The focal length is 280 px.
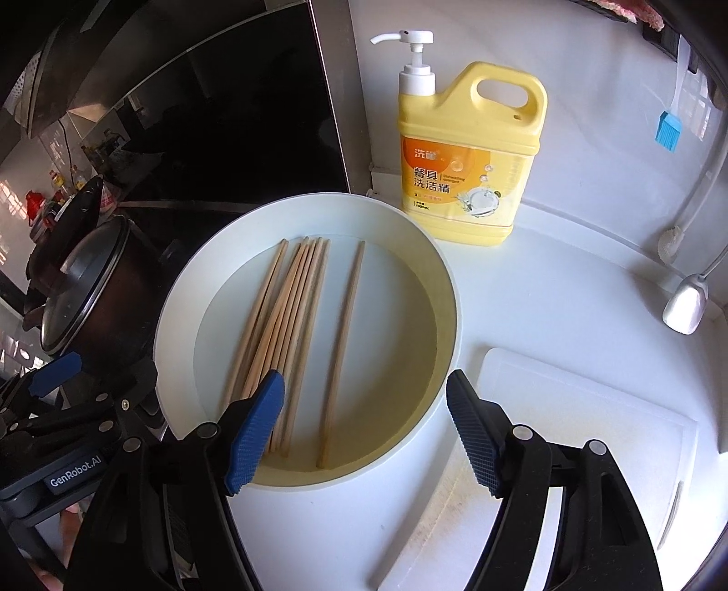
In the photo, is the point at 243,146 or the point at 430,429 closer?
the point at 430,429

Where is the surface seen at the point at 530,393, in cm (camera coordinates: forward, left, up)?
(22.3, -15.5, -7.9)

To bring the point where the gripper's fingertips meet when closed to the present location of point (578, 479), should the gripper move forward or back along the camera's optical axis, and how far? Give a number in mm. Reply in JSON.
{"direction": "back", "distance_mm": 76}

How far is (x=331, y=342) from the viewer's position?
261 mm

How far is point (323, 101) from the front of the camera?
0.222m

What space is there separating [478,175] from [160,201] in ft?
2.209

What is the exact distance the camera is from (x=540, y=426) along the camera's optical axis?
206 mm

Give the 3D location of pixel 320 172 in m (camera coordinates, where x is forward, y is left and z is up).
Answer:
(0.311, 0.056, 0.169)

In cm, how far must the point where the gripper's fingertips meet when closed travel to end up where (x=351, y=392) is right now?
11.4

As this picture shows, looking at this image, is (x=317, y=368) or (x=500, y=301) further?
(x=500, y=301)

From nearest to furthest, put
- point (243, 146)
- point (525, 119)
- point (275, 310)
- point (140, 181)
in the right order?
1. point (525, 119)
2. point (275, 310)
3. point (243, 146)
4. point (140, 181)

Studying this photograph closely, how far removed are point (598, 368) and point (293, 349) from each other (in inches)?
13.10

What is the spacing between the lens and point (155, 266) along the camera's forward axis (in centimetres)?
26.8

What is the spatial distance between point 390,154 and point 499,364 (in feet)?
0.987

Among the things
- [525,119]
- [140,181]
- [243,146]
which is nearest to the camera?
[525,119]

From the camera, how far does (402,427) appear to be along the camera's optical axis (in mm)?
212

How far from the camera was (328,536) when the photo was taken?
0.192 m

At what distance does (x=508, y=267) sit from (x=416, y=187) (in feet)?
0.484

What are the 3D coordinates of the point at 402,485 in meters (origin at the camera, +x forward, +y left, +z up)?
(0.210, -0.032, -0.154)

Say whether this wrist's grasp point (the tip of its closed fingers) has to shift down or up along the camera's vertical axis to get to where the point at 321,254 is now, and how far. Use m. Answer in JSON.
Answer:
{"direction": "up", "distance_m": 0.100}

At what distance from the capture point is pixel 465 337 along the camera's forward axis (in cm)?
27.1

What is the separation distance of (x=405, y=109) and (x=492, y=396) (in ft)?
0.890

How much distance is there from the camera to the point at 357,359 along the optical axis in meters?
0.251

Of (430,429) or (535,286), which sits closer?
(430,429)

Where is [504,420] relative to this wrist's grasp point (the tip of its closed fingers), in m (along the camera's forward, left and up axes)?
(-0.052, -0.044, 0.001)

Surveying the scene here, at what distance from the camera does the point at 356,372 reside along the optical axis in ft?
0.805

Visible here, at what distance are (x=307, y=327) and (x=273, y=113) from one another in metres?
0.245
